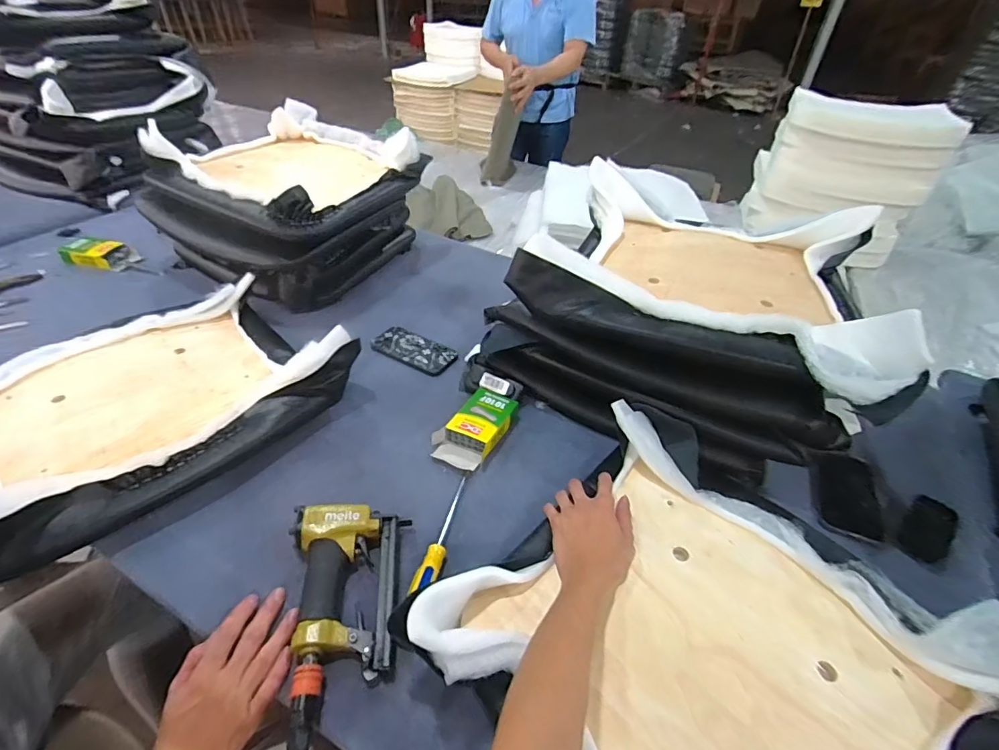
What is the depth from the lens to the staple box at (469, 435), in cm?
77.4
